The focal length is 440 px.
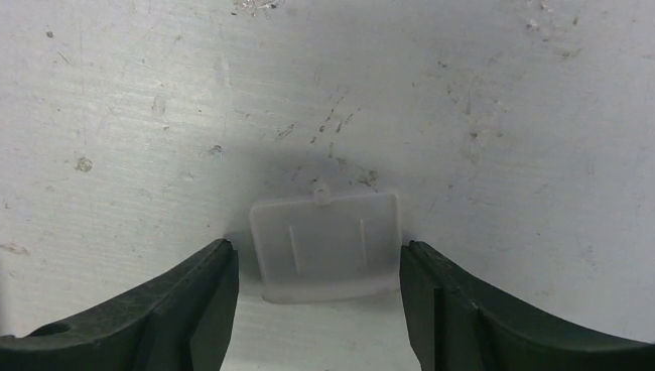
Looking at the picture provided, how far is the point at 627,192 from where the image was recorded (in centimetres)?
14.1

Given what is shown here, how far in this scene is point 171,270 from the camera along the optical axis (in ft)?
0.357

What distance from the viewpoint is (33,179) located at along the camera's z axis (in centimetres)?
14.0

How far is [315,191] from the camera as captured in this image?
0.141 m

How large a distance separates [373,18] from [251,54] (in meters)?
0.035

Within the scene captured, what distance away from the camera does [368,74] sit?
126 mm

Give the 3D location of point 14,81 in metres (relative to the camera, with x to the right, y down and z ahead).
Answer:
(-0.092, -0.031, 0.128)

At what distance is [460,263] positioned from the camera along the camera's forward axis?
5.98 inches

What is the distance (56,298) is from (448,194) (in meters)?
0.146

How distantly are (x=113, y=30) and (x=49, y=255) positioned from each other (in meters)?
0.083

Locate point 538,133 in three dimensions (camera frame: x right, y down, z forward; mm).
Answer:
(64, -16, 133)

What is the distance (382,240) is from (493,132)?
5.0 centimetres

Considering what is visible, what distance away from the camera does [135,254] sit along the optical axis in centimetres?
15.1

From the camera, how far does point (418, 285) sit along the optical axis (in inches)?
4.80

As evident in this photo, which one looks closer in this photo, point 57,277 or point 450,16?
point 450,16

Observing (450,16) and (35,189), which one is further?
(35,189)

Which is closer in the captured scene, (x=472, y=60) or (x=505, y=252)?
(x=472, y=60)

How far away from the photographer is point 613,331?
163mm

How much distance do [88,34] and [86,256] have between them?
75mm

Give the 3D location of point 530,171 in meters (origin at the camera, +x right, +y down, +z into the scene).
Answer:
(0.064, -0.004, 0.138)

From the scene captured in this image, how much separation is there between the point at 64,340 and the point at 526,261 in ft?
0.459
